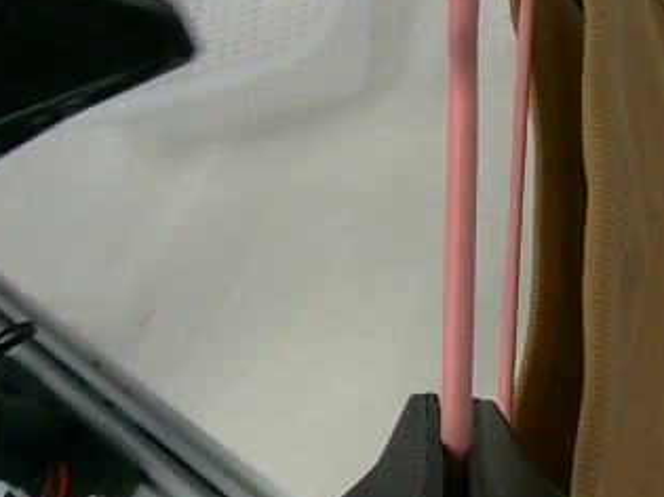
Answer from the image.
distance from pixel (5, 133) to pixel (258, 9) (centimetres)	55.5
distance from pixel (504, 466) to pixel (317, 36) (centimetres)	45.1
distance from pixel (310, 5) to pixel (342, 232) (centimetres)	20.5
